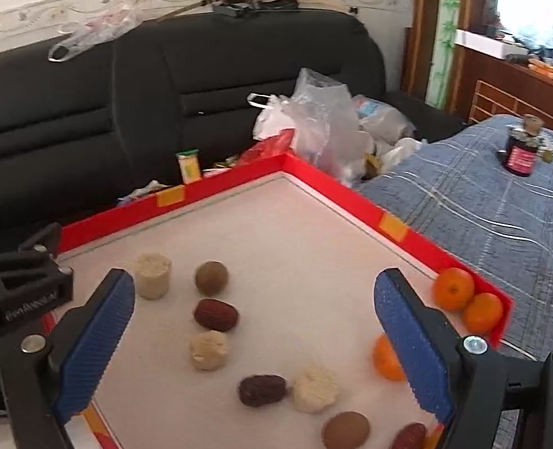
**What is the depth value of the point at (x=447, y=374)? Report lengths in inches. No need to be exact. Answer in JSON.**
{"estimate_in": 3}

**Does the gap between the lens and the point at (x=477, y=117) exceed 30 inches? Answer in JSON.**
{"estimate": true}

**Find the distance between the point at (x=33, y=152) and the camera. Report lengths in inches. No need to be exact. Answer in JSON.**
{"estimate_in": 31}

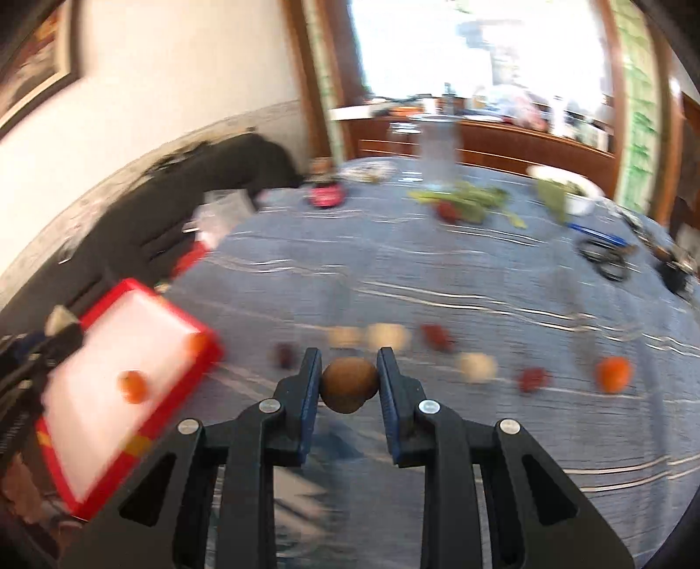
**What is the depth value of the point at (x=540, y=171)? Report lengths in inches. No need to be exact. Answer in JSON.**
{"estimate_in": 16}

**Does the gap between the lens and the point at (x=534, y=218) exceed 20 inches? Answer in JSON.**
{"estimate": false}

**Find the distance between the point at (x=317, y=217) and the camera. Report lengths in inches. No need to be exact. Answer in JSON.**
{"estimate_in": 18}

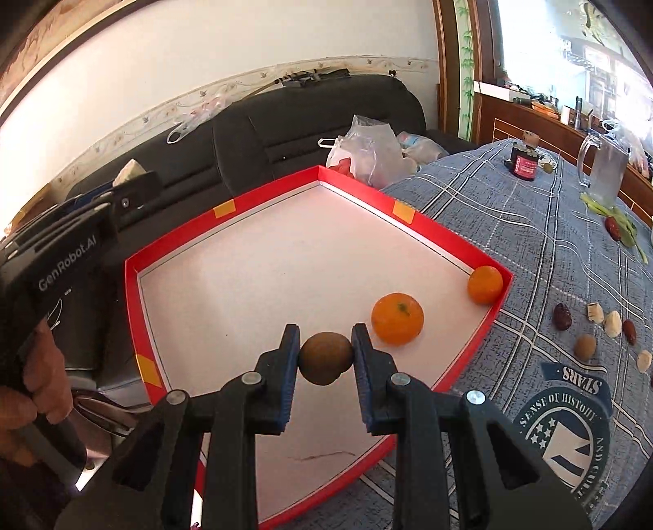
**What is the depth value of the point at (x=437, y=308)? Report lengths in inches. No need to be exact. Answer in JSON.**
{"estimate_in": 7}

**Does the gap between the lens and the point at (x=381, y=175) exceed 20 inches? Answer in JSON.**
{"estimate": true}

**Find the distance between the point at (x=508, y=242) and the camera. Report lengths in inches. No need to be exact. Answer in JSON.**
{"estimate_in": 9}

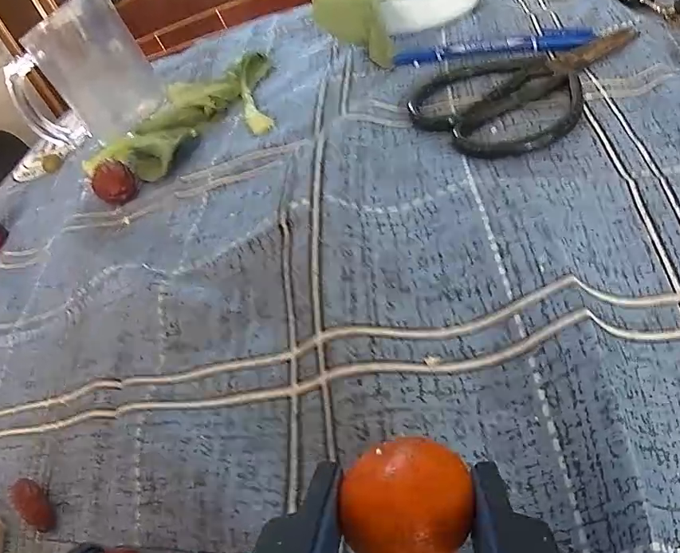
**What is the depth value of the point at (x=281, y=452)? Report lengths in inches. No need to be exact. Answer in JSON.**
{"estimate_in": 6}

**Does the gap between the lens and the point at (x=150, y=70) exceed 6.9 inches? Answer in JSON.**
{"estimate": true}

**Find the distance between the point at (x=528, y=465) and the camera. Report lengths in inches. No need to be exact. Answer in JSON.**
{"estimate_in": 5}

